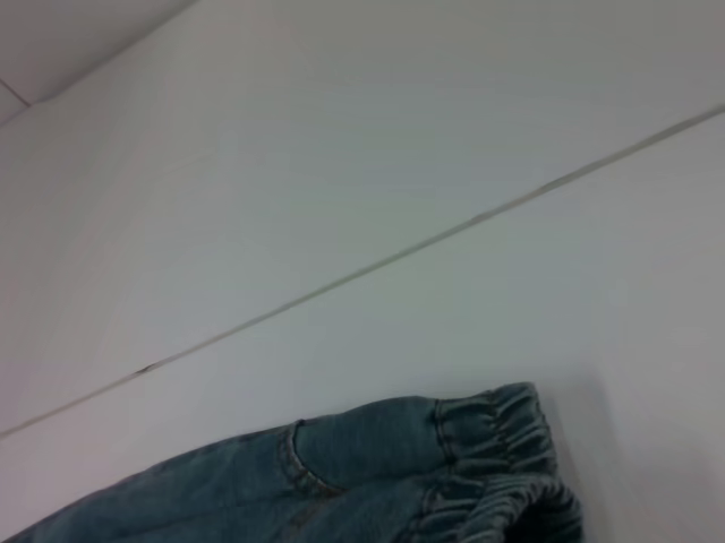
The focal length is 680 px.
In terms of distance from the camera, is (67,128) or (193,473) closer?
(193,473)

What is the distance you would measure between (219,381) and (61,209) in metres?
0.39

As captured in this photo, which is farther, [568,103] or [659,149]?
[568,103]

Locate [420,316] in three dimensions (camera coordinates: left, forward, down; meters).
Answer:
(-0.027, 0.366, 0.023)

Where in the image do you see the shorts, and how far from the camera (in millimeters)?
(373,476), 293 millimeters

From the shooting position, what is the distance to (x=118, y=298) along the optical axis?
0.54m

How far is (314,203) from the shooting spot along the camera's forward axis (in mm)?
482

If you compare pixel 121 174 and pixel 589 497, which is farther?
pixel 121 174

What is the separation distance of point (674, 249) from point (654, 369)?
0.200 ft

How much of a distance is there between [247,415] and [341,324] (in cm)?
7.4

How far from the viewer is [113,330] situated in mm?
519

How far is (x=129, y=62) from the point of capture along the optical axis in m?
0.88

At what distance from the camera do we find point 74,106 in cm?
88.5

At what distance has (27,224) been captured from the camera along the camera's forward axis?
733 mm

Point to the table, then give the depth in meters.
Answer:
(373, 267), 0.410 meters

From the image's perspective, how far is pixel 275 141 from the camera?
1.841 ft

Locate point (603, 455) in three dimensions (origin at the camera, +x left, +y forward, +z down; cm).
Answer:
(-9.2, 27.3, 7.2)

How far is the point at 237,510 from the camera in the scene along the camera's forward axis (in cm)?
32.1

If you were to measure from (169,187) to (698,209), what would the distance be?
1.458ft
